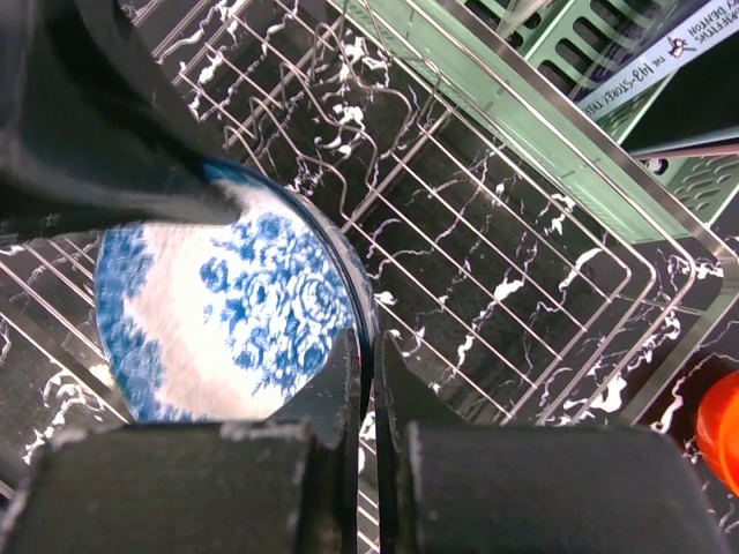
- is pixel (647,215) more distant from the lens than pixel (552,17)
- No
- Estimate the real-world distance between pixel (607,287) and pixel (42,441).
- Approx. 48 centimeters
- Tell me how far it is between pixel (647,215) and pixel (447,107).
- Approx. 17 centimeters
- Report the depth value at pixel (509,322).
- Approx. 38 centimeters
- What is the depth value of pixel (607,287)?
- Approx. 38 centimeters
